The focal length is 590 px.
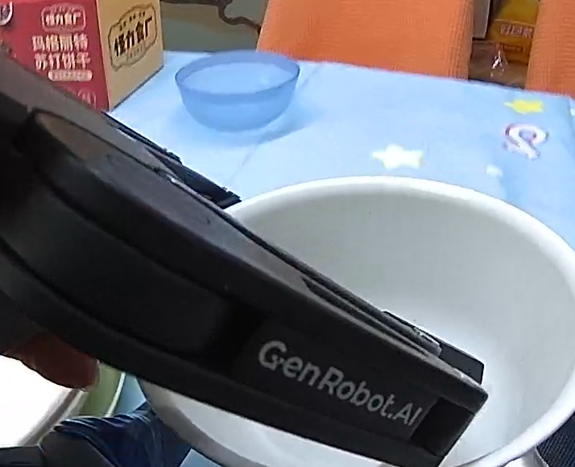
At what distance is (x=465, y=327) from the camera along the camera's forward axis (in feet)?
0.52

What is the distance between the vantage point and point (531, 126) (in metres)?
0.48

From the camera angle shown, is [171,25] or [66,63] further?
[171,25]

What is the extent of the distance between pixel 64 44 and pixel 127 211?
0.49 m

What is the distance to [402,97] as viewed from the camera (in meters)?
0.52

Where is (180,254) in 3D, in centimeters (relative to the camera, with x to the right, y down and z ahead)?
(-1.2, 0.2, 6.9)

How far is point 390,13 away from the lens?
0.92 m

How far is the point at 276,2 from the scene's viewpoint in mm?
1000

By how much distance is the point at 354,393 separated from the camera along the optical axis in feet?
0.29

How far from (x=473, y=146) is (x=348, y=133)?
98 millimetres

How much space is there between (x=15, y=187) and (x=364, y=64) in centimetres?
95.3

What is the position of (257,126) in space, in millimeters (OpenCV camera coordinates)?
(-24, -84, 468)

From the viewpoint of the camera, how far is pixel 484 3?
3.666 feet

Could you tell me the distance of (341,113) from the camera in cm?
50.0

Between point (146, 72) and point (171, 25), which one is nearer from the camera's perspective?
point (146, 72)

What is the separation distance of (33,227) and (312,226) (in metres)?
0.11

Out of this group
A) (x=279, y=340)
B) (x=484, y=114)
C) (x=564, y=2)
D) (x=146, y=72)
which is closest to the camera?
(x=279, y=340)

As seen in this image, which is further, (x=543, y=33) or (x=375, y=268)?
(x=543, y=33)

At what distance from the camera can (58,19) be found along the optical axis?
1.576ft

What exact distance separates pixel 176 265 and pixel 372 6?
3.133ft

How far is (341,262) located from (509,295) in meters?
0.05

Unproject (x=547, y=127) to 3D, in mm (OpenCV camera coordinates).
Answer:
(219, -92, 476)

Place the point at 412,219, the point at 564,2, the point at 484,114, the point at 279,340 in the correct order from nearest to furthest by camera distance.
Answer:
the point at 279,340 < the point at 412,219 < the point at 484,114 < the point at 564,2
